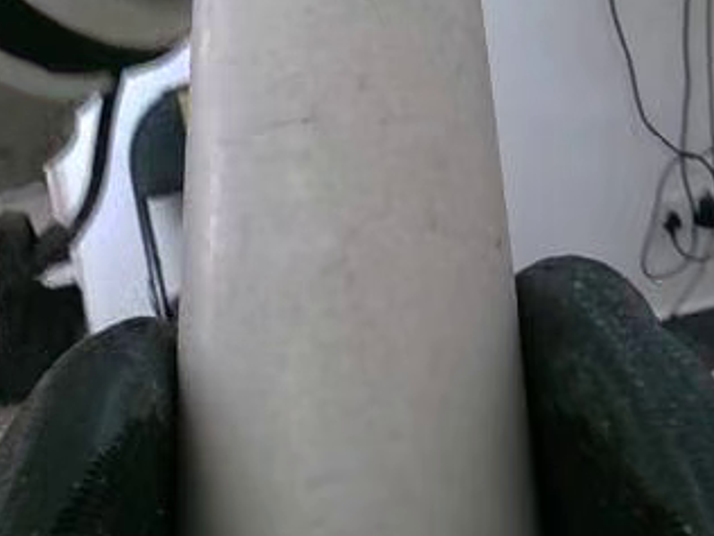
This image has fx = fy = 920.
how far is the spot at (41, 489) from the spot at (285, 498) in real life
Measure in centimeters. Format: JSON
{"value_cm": 2.0}
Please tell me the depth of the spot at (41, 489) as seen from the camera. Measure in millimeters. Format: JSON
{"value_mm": 63}
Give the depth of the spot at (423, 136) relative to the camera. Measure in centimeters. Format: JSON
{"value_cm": 8.6}
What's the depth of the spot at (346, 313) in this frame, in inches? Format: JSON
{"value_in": 3.1}
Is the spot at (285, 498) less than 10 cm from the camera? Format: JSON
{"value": true}
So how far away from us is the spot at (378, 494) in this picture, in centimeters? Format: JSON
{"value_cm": 7.5}
